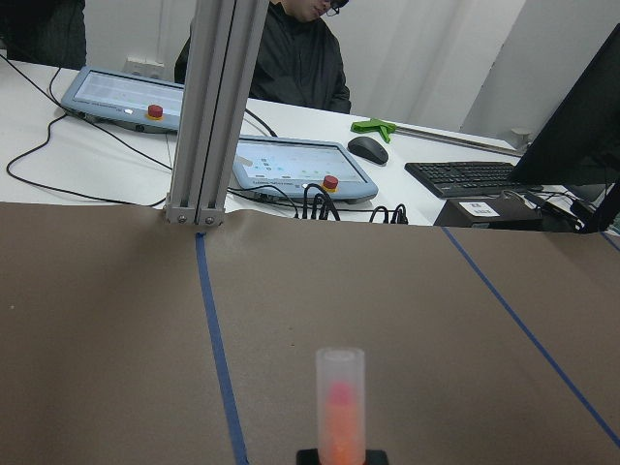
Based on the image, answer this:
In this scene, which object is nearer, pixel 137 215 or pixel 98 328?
pixel 98 328

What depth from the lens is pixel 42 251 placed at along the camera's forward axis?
45.0cm

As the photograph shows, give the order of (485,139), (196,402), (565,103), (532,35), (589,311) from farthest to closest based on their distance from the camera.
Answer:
(532,35)
(485,139)
(565,103)
(589,311)
(196,402)

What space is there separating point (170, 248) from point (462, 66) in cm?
208.6

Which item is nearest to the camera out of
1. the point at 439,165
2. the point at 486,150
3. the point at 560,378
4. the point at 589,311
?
the point at 560,378

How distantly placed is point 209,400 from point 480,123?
2.203 meters

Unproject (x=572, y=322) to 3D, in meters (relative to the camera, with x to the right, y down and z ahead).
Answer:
(0.365, 0.122, 0.625)

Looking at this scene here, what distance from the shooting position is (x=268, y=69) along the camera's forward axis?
1.389m

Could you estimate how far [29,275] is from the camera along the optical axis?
42.2 cm

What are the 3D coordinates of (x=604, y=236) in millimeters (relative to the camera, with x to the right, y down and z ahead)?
(592, 5, 900)

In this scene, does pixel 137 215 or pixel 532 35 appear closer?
pixel 137 215

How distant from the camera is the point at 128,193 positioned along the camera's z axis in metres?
0.744

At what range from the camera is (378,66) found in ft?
8.464

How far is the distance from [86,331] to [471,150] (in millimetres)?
1284

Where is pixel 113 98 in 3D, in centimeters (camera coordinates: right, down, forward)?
(-40.4, -28.1, 92.5)

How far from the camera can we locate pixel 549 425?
0.461m

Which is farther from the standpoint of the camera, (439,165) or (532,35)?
(532,35)

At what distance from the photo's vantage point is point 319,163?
963 mm

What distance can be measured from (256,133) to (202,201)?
56.8cm

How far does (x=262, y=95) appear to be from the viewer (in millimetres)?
1398

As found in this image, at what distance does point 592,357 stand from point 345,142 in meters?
0.761

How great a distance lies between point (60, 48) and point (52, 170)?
1.730 feet

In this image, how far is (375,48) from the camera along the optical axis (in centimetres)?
251.3
